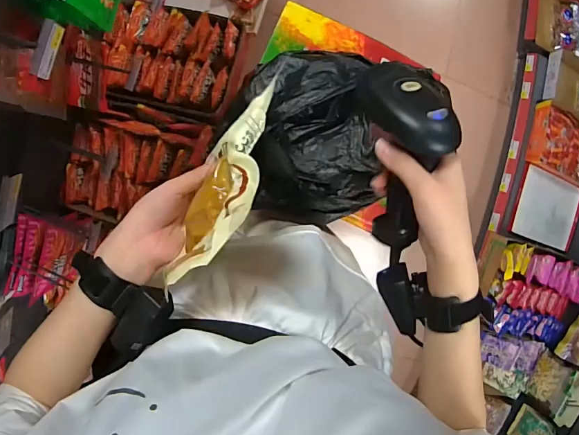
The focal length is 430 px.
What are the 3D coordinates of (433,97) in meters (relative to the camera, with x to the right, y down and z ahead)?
(0.122, -0.098, 0.332)

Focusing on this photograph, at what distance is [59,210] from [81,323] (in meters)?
0.790

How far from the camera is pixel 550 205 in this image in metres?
1.258

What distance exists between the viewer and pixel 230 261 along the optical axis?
46.1cm

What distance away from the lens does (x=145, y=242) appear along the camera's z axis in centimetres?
36.8

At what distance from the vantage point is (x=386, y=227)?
1.327ft

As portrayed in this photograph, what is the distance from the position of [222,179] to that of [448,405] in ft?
0.958

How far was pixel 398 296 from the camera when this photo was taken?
38.3 cm

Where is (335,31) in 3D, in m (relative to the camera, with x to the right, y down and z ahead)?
(0.081, -0.305, 0.657)

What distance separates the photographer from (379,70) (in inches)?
12.76

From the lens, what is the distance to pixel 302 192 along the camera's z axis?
63.7 cm

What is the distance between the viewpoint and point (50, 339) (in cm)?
34.2

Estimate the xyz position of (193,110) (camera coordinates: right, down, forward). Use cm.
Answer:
(-22.9, -25.7, 98.2)

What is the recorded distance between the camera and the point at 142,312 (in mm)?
360

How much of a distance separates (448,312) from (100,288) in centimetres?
30.6
